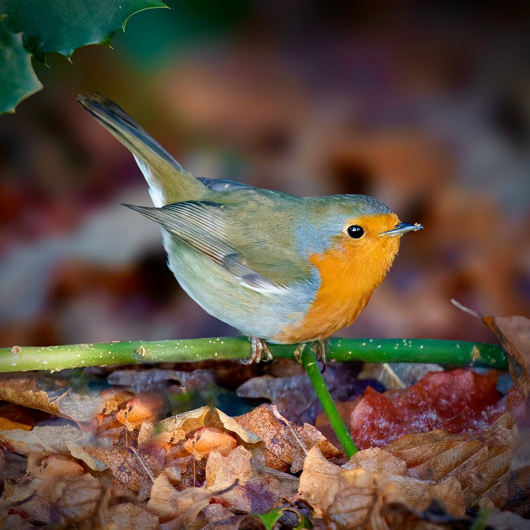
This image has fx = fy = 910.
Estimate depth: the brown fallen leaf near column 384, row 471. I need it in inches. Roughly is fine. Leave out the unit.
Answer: 11
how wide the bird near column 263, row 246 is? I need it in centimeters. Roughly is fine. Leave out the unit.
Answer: 5
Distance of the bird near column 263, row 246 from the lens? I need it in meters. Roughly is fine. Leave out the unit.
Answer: 0.33
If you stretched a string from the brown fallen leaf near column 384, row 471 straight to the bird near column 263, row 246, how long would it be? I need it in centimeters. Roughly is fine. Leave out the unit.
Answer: 9
